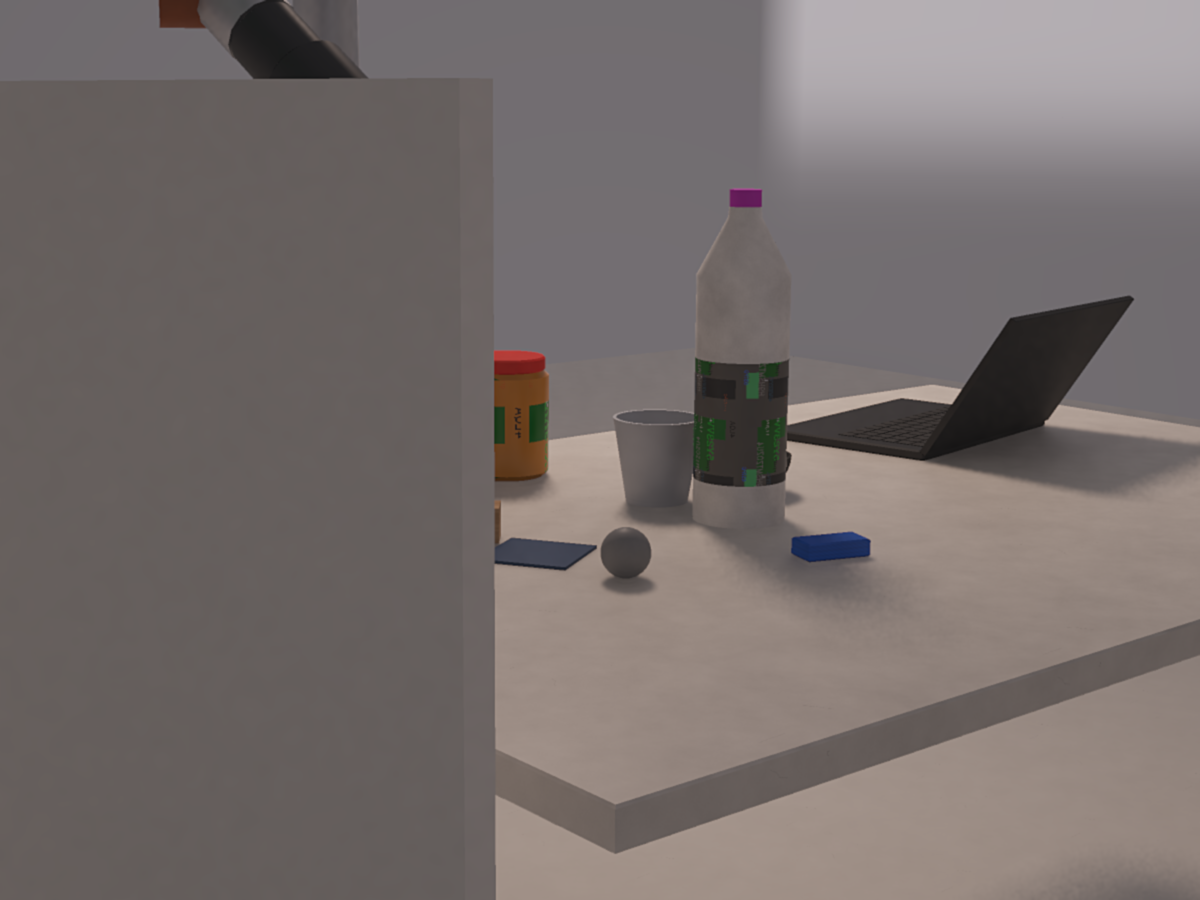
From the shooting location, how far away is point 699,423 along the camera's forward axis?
1679 millimetres

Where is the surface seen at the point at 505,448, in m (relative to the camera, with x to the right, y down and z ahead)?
(-0.098, -0.002, 1.857)

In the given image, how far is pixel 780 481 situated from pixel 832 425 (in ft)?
1.55

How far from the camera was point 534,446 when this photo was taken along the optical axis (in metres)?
1.87

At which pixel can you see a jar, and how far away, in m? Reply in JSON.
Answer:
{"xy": [520, 416], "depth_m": 1.854}

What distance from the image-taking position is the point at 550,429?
5953 millimetres

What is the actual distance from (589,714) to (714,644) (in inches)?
7.06

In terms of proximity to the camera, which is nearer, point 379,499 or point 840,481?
point 379,499

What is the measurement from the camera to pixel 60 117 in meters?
1.21

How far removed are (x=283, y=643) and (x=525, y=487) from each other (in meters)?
0.80

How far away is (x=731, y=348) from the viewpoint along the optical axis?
164.2cm

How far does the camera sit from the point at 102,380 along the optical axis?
1.21m

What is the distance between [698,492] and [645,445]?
8.1 cm

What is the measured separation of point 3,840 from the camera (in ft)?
4.78

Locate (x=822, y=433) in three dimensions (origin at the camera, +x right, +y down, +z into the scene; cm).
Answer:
(25.9, -1.9, 208.9)

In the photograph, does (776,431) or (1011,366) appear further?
(1011,366)

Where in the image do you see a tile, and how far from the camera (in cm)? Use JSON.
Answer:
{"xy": [541, 553], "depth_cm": 156.4}

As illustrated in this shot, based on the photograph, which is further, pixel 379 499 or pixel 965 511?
pixel 965 511

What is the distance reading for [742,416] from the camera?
165.2 centimetres
